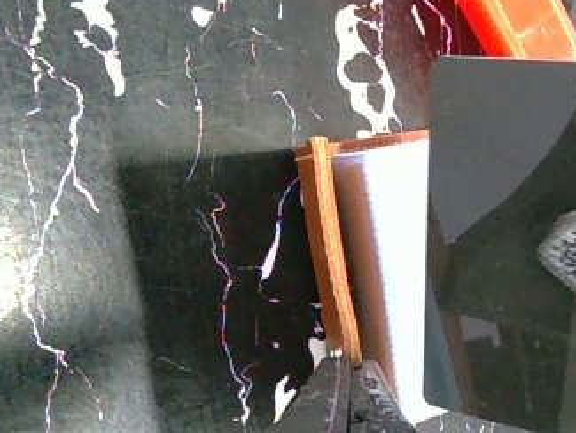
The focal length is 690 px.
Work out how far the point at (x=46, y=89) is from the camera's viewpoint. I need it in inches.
7.2 inches

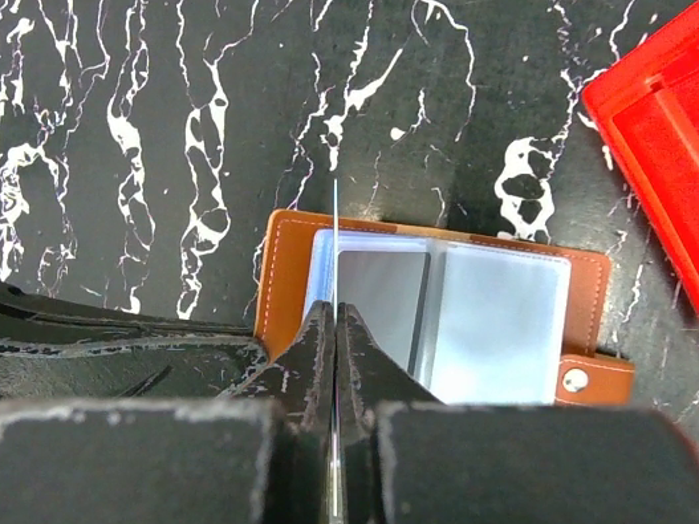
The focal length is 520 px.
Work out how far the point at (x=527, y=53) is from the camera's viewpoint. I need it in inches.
8.8 inches

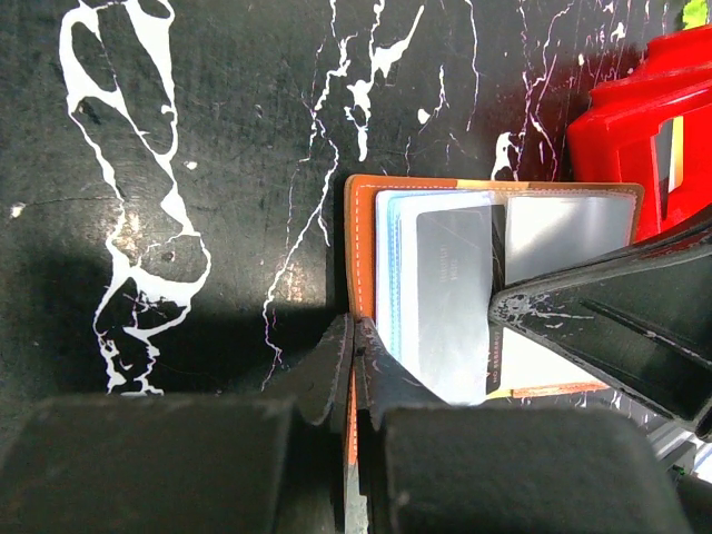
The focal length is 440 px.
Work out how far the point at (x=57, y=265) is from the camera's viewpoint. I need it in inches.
3.9 inches

